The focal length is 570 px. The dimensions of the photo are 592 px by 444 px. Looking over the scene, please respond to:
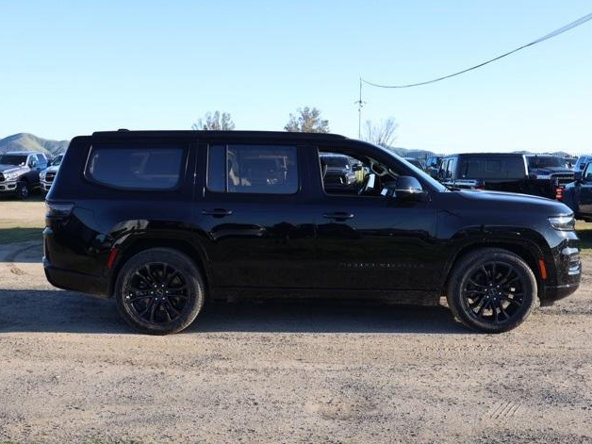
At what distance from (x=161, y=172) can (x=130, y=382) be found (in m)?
2.17

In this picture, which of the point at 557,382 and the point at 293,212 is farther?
the point at 293,212

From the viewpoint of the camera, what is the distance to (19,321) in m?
6.02

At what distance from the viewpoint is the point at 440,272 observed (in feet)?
18.4

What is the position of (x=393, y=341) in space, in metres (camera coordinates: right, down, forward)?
(0.93, 1.14, 5.42)

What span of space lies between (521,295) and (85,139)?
4621 millimetres

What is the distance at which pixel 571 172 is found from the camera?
57.7 feet

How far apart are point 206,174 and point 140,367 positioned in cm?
195

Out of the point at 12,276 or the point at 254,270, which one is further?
the point at 12,276

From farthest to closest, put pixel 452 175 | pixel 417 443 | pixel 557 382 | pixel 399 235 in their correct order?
pixel 452 175 → pixel 399 235 → pixel 557 382 → pixel 417 443

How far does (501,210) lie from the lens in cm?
555

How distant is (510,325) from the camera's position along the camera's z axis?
5639 mm

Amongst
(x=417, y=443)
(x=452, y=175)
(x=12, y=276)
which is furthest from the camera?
(x=452, y=175)

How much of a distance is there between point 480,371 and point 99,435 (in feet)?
9.63

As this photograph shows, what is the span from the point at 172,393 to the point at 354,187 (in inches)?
129

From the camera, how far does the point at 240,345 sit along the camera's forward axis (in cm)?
531

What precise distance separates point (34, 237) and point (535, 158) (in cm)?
1556

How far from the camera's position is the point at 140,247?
18.7 feet

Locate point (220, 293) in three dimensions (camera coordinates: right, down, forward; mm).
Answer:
(-753, 711, 5656)

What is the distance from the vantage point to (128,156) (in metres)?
5.73

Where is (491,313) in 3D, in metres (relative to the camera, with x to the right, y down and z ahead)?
(1.97, 0.92, 5.73)

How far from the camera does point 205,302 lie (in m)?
6.22

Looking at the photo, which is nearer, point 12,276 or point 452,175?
point 12,276
